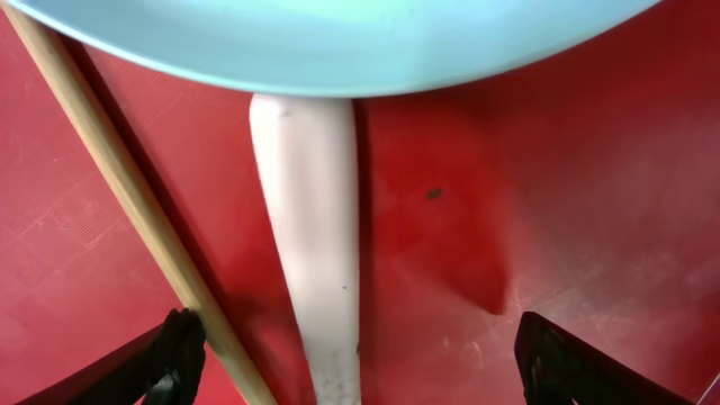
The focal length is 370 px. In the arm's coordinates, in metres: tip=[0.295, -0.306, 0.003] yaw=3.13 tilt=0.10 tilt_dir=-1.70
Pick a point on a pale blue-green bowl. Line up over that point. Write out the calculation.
Pale blue-green bowl: at (335, 48)
Spot straight below the gripper: (357, 325)
Offset right in the picture ≈ -0.005 m
Offset up in the picture ≈ 0.069 m
Picture right, in the arm's axes = (cos(yaw), sin(yaw)) = (cos(3.13), sin(3.13)) = (-1.000, 0.012)
Picture up, in the arm's axes = (-sin(yaw), cos(yaw)) = (-0.012, -1.000)
Move = offset right · picture right + offset up · picture up = -0.005 · (-1.000, 0.012) + 0.069 · (-0.012, -1.000) = (0.004, -0.069) m
Goal = tip + move = (0.295, -0.306) + (0.004, -0.069) = (0.299, -0.375) m
Distance to move = √(0.004² + (-0.069)²) = 0.069 m
Already lined up (within 0.02 m)? 0.069 ≥ 0.02, so no
